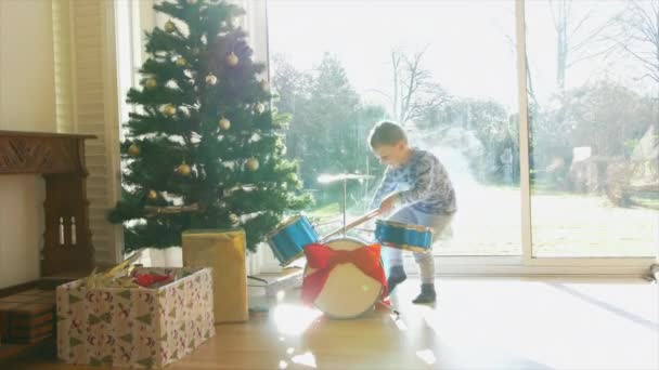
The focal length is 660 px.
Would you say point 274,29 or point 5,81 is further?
point 274,29

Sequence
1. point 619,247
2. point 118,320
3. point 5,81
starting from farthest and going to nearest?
point 619,247
point 5,81
point 118,320

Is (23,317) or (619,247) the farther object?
(619,247)

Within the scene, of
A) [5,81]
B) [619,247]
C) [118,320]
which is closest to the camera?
[118,320]

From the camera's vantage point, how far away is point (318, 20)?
13.2 feet

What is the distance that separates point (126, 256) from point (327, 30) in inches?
69.5

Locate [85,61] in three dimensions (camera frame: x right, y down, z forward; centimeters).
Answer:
(-123, -62, 334)

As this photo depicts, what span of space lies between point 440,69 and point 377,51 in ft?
1.28

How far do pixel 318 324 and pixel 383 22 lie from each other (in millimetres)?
1950

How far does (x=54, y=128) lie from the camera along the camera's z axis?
316cm

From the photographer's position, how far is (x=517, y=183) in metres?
3.83

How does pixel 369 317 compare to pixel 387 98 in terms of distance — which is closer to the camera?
pixel 369 317

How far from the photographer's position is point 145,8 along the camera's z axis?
3648 millimetres

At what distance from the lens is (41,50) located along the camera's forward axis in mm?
3113

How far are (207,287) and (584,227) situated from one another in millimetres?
2252

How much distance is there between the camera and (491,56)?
3.83 m

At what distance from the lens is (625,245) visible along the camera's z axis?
3.72m

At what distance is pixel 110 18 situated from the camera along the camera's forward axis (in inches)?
131

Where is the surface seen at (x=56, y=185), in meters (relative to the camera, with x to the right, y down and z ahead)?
(-1.25, 0.00, 3.05)

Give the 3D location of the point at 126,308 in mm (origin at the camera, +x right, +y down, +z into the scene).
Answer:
(-716, 437, 2336)

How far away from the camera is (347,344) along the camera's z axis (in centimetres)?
253

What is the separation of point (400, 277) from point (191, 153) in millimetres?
1175

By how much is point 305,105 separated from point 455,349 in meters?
2.04
